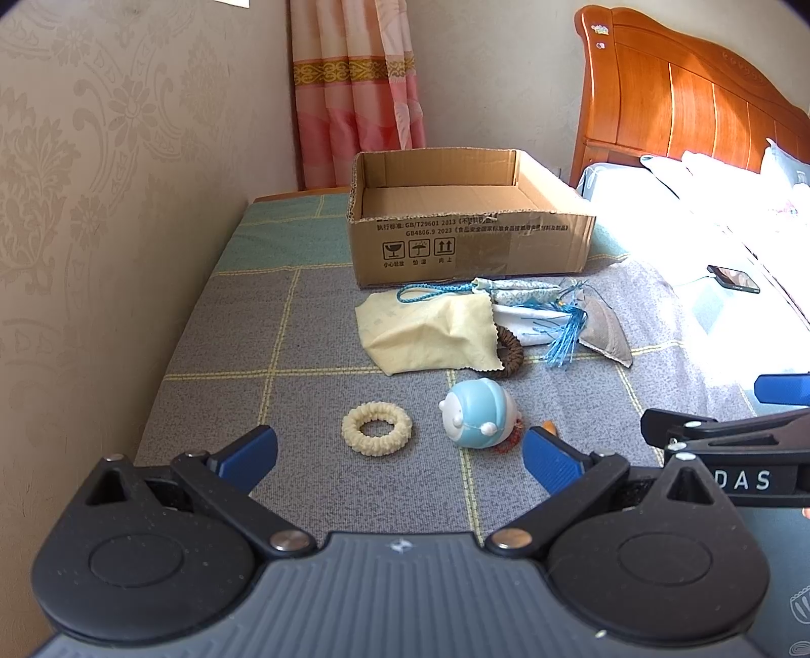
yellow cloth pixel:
x=430, y=331
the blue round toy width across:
4.7 cm
